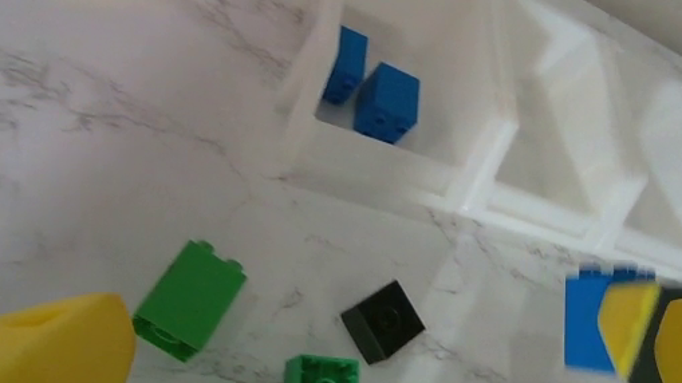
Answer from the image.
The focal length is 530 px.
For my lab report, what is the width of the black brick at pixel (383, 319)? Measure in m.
0.036

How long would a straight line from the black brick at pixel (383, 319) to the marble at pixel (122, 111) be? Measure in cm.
17.8

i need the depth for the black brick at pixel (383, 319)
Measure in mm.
279

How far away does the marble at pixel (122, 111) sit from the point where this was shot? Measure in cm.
27.8

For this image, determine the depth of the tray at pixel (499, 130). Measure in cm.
31.5

